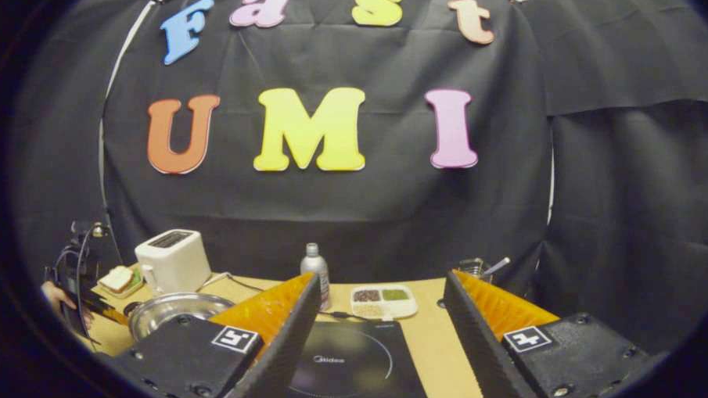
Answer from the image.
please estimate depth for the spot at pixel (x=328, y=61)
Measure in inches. 28.9
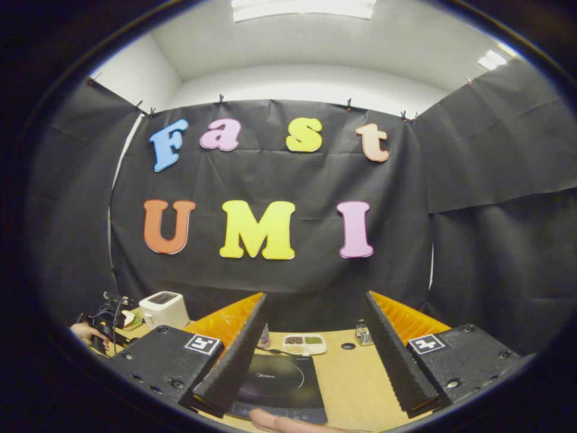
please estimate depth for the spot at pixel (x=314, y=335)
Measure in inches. 25.3
